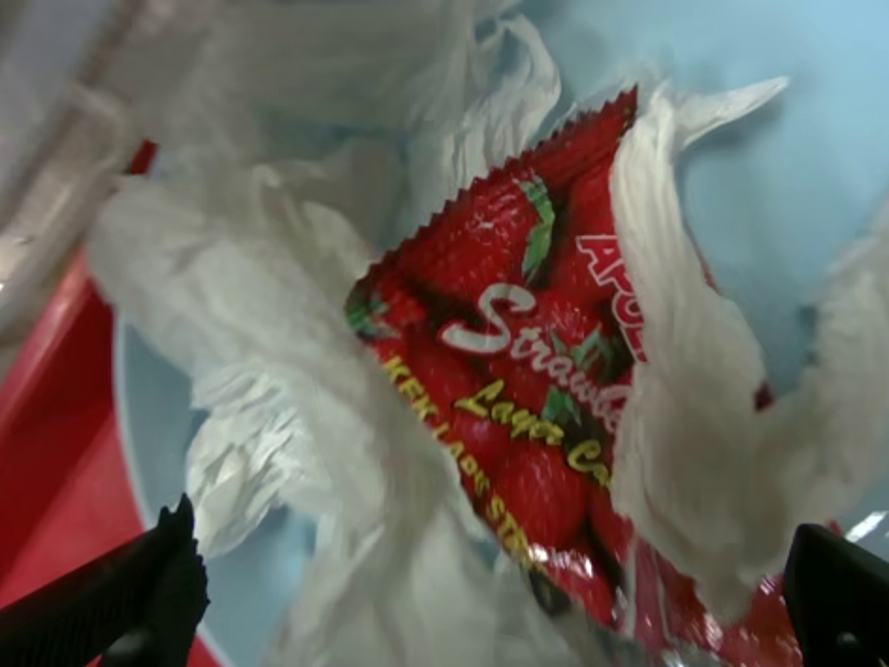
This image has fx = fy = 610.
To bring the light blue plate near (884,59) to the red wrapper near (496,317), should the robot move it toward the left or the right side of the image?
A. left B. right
A. left
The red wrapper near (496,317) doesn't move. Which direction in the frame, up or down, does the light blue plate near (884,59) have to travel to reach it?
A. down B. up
A. down
